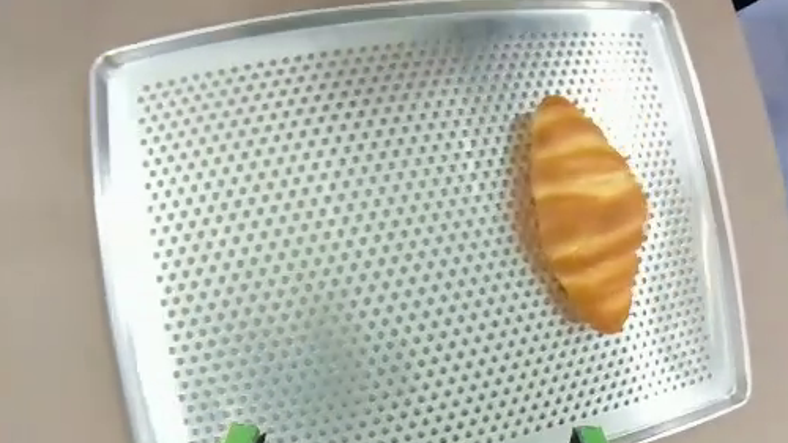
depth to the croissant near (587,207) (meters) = 0.305
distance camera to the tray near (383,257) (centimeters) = 33.1
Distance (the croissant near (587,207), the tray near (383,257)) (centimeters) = 12.0
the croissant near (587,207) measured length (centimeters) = 13.7
